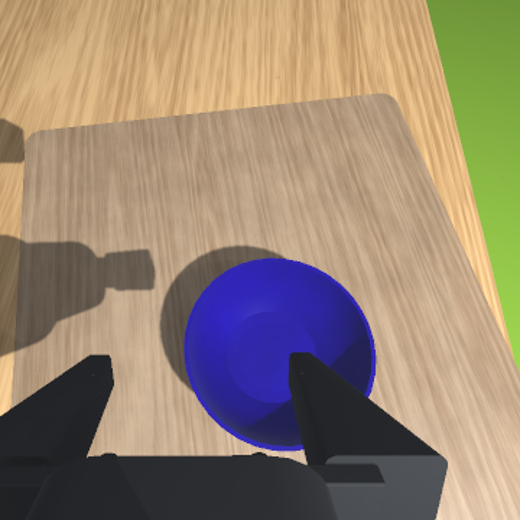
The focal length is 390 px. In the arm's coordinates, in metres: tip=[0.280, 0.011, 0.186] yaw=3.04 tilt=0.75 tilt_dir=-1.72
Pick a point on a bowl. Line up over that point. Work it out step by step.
Bowl: at (260, 340)
Going straight down, the gripper lands at: (204, 396)
Error right in the picture ≈ 0.044 m
Error up in the picture ≈ 0.044 m
Picture right, in the arm's axes = (cos(yaw), sin(yaw)) = (cos(3.04), sin(3.04)) = (-0.995, 0.101)
Picture up, in the arm's axes = (-sin(yaw), cos(yaw)) = (-0.101, -0.995)
Move = error right · picture right + error up · picture up = 0.044 · (-0.995, 0.101) + 0.044 · (-0.101, -0.995) = (-0.048, -0.039) m
Target = tip + move = (0.280, 0.011) + (-0.048, -0.039) = (0.232, -0.028) m
Distance to move = √((-0.048)² + (-0.039)²) = 0.062 m
Lined up already (within 0.02 m)? 0.062 ≥ 0.02, so no
